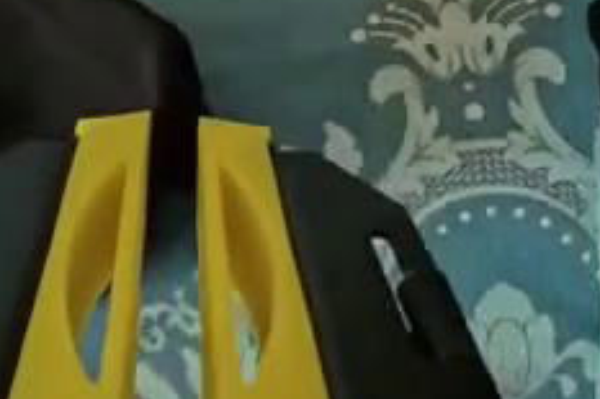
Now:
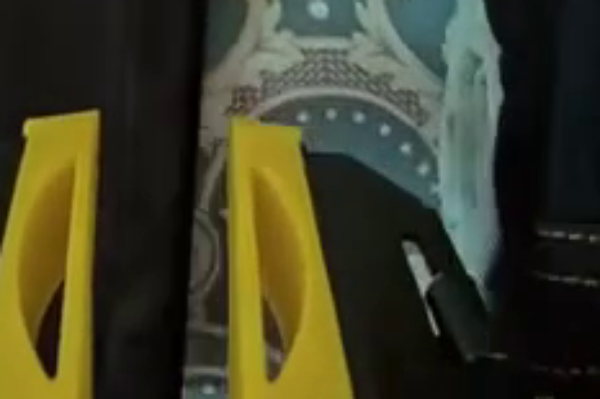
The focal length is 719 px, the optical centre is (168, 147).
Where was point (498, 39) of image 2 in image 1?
out of view
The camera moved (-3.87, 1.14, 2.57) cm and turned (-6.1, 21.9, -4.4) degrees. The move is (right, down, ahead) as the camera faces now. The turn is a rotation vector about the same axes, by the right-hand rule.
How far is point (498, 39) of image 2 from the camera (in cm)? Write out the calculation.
Match in image 1: out of view, so can't triangulate
Depth ≈ 17.7 cm
